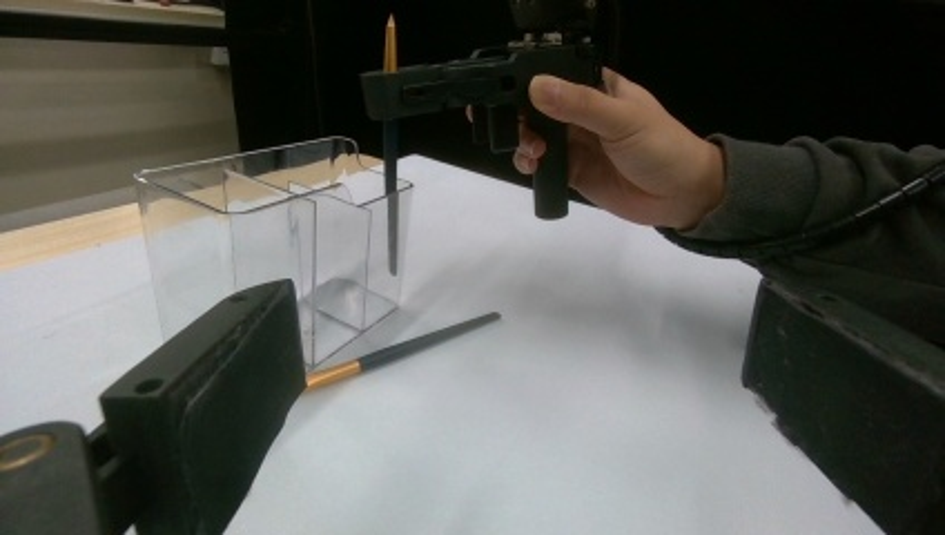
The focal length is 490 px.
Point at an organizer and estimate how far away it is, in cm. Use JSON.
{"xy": [261, 217], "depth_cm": 18.8}
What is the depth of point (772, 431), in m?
0.272
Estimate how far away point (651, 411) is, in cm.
27.4
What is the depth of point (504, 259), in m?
0.415
